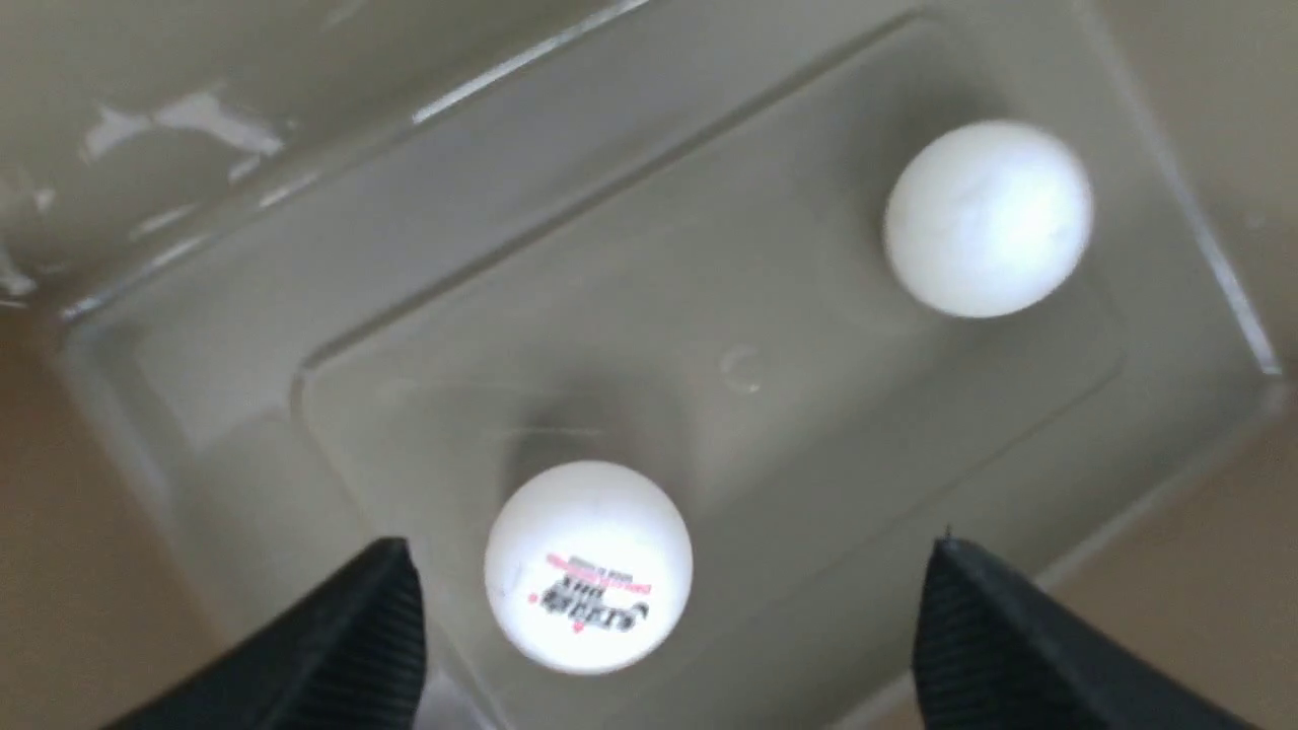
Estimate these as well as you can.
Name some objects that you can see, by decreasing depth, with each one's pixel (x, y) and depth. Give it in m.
- clear plastic container: [650, 244]; 0.198 m
- white ping pong ball: [989, 219]; 0.181 m

